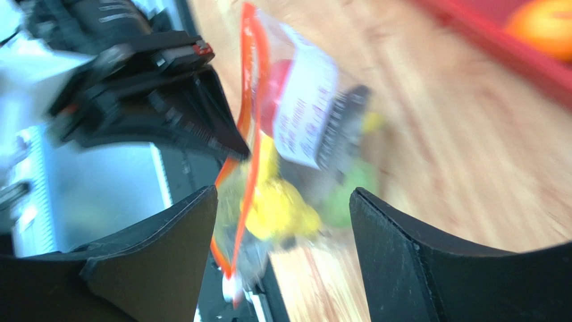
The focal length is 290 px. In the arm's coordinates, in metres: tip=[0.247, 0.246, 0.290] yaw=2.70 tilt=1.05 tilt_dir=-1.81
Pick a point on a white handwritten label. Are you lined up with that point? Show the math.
White handwritten label: at (304, 108)
Where the gripper would land if it went straight down: (351, 195)
Error right in the image ≈ -0.011 m
Error up in the image ≈ 0.071 m
Image right, in the arm's axes = (cos(yaw), sin(yaw)) = (cos(2.70), sin(2.70)) = (-0.904, 0.427)
Image up, in the arm's axes = (-sin(yaw), cos(yaw)) = (-0.427, -0.904)
Move = error right × image right + error up × image up = -0.011 × (-0.904, 0.427) + 0.071 × (-0.427, -0.904) = (-0.020, -0.069) m
Goal = tip + move = (0.247, 0.246) + (-0.020, -0.069) = (0.227, 0.177) m
Length of the move = √((-0.020)² + (-0.069)²) = 0.072 m
Lined up (within 0.02 m)? 0.072 ≥ 0.02, so no
